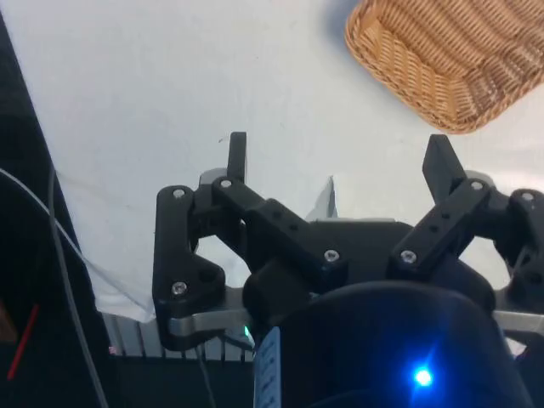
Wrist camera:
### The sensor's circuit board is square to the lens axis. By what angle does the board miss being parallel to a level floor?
approx. 45 deg

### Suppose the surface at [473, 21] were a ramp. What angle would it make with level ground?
approx. 4 deg

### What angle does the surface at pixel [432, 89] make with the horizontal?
approx. 68 deg

